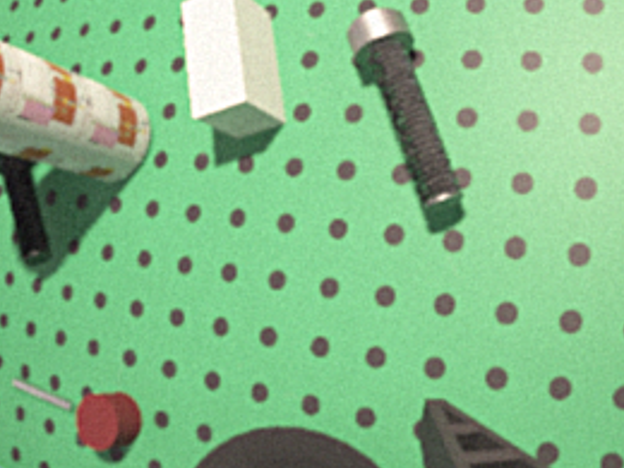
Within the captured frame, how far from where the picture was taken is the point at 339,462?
0.309 meters

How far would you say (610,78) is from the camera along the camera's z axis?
290 millimetres

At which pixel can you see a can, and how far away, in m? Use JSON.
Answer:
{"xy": [30, 109], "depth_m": 0.310}

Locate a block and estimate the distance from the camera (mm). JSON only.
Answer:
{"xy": [231, 63], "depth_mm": 328}

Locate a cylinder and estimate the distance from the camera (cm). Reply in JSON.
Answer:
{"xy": [109, 421], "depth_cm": 35.9}

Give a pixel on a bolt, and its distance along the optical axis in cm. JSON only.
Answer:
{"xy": [406, 102], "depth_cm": 30.6}

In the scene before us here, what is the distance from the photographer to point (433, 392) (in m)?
0.309

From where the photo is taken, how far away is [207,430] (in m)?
0.357

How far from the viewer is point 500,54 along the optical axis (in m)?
0.314

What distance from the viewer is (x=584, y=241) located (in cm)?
28.8

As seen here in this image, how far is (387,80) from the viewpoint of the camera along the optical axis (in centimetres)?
31.1

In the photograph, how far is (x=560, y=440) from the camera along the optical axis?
0.281 metres
